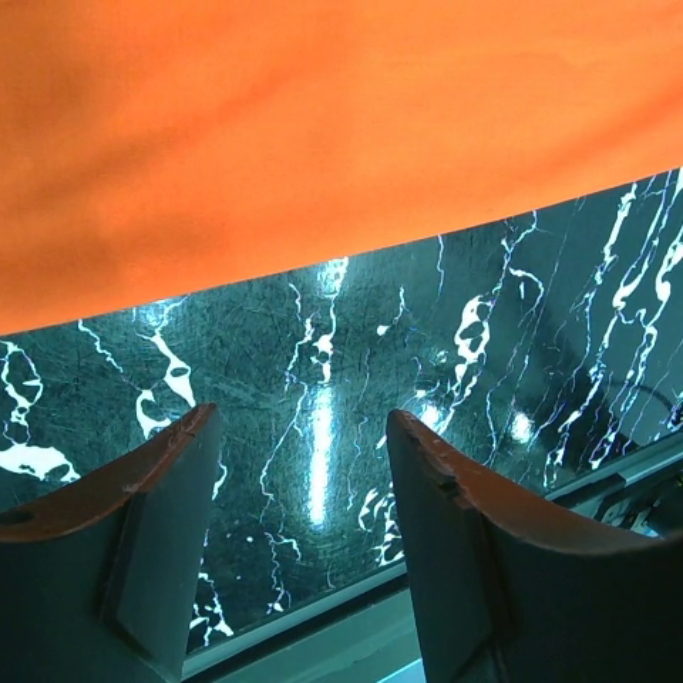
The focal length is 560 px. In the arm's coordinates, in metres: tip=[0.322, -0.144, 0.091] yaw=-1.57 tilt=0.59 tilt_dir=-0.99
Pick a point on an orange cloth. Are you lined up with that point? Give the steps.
Orange cloth: pixel (66, 160)
Spot straight below the gripper: (200, 298)
Error right in the image ≈ -0.038 m
Error up in the image ≈ 0.056 m
Image right, in the arm's axes = (cos(yaw), sin(yaw)) = (cos(-1.57), sin(-1.57)) = (0.001, -1.000)
Image up, in the arm's axes = (-sin(yaw), cos(yaw)) = (1.000, 0.001)
Move = error right * image right + error up * image up = -0.038 * (0.001, -1.000) + 0.056 * (1.000, 0.001) = (0.056, 0.038) m
Target = tip + move = (0.322, -0.144) + (0.056, 0.038) = (0.378, -0.106) m
Distance to move = sqrt(0.056^2 + 0.038^2) = 0.068 m
Lined up (within 0.02 m)? 0.068 >= 0.02, so no
